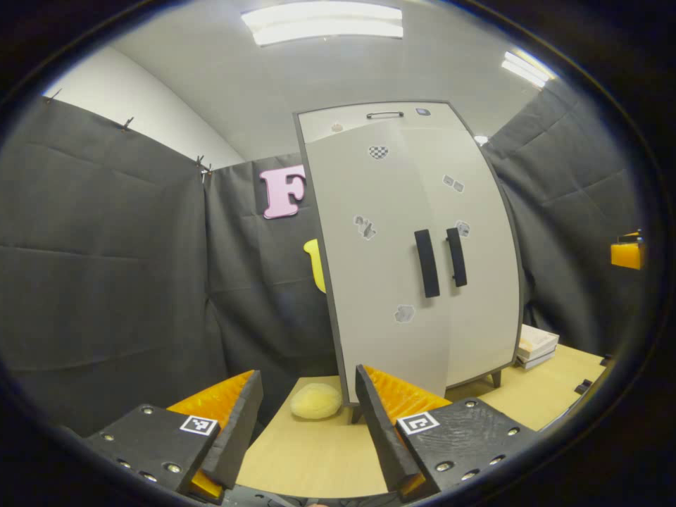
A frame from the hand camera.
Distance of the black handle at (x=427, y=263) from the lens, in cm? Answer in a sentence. The estimated depth of the black handle at (x=427, y=263) from the camera is 43.9 cm.
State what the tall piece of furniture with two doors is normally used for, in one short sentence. It is normally used for storing things behind closed doors.
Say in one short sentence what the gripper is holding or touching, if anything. The gripper is not holding anything between its jaws.
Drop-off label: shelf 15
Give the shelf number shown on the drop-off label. Shelf 15
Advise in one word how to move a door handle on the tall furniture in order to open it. Pull
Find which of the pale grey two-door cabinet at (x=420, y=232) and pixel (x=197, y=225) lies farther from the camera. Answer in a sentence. Of the pale grey two-door cabinet at (x=420, y=232) and pixel (x=197, y=225), the one farther from the camera is pixel (x=197, y=225).
